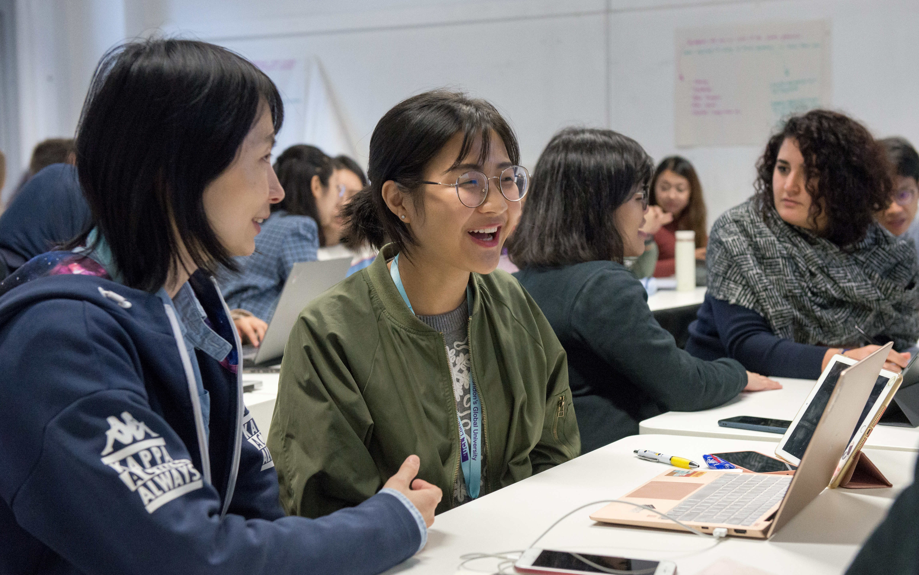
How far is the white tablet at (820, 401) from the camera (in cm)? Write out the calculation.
Edge pixels: (858, 362), (794, 465)
Actual size parallel to the image plane ≈ 19.4 cm
Size in the image = √((858 − 794)² + (465 − 362)²) = 121 px
Focal length ≈ 820 px
Depth = focal length × actual size / size in the image = 820 × 19.4 / 121 = 131.5 cm
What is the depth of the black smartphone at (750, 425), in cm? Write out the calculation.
Edge pixels: (719, 420), (787, 427)
Actual size parallel to the image plane ≈ 13.6 cm
Size in the image = √((787 − 719)² + (427 − 420)²) = 68 px
Depth = focal length × actual size / size in the image = 820 × 13.6 / 68 = 164.0 cm
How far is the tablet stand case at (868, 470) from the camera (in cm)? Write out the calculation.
Edge pixels: (839, 484), (892, 485)
Actual size parallel to the image plane ≈ 8.1 cm
Size in the image = √((892 − 839)² + (485 − 484)²) = 53 px
Depth = focal length × actual size / size in the image = 820 × 8.1 / 53 = 125.3 cm
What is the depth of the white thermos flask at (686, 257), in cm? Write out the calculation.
Edge pixels: (684, 230), (685, 291)
Actual size parallel to the image plane ≈ 28.8 cm
Size in the image = √((685 − 684)² + (291 − 230)²) = 61 px
Depth = focal length × actual size / size in the image = 820 × 28.8 / 61 = 387.1 cm
